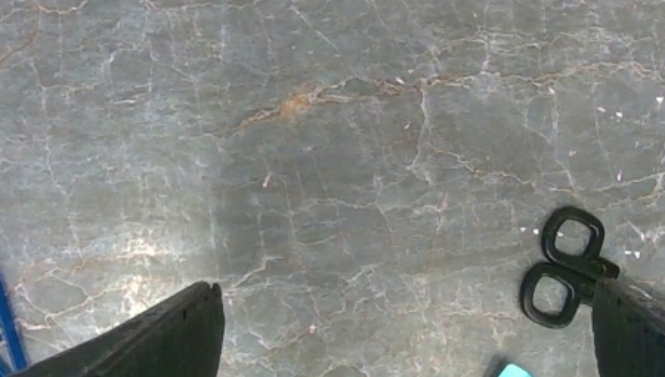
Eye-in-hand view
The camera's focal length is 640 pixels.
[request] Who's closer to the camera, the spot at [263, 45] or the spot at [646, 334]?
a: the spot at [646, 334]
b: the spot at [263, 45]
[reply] a: the spot at [646, 334]
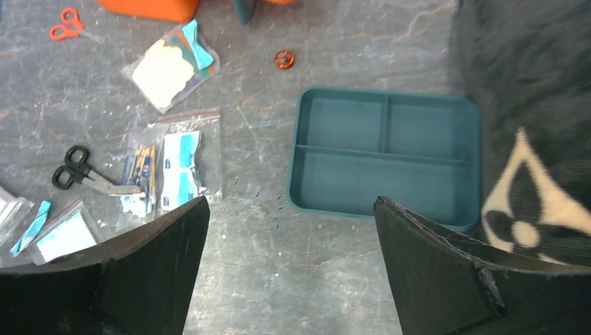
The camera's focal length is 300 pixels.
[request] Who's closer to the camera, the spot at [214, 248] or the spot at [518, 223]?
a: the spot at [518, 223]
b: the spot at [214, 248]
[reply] a: the spot at [518, 223]
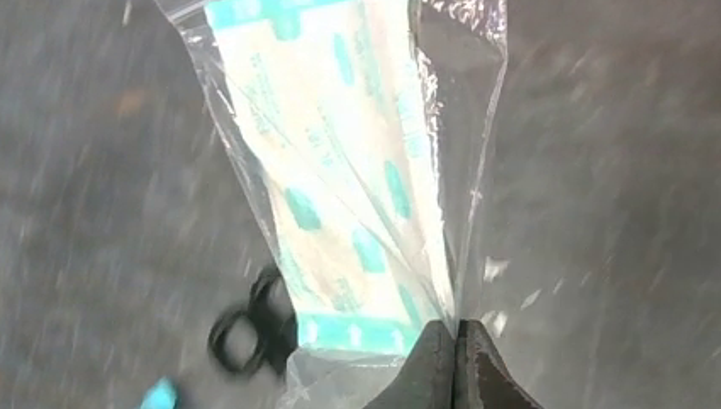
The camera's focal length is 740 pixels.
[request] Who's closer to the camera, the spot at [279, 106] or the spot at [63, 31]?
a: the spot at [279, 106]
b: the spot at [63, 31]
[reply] a: the spot at [279, 106]
